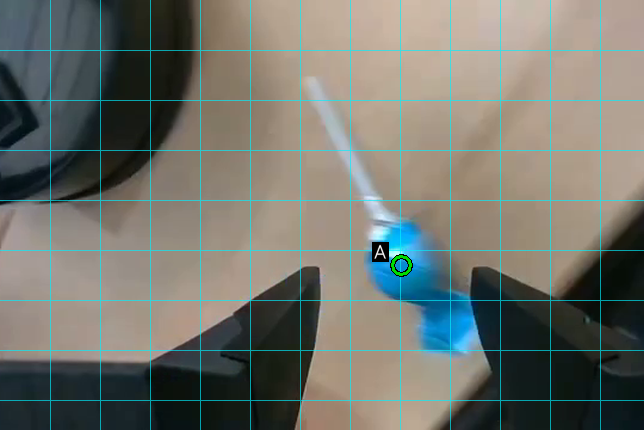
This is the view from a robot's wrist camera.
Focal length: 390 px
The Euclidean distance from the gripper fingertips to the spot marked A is 10 mm.
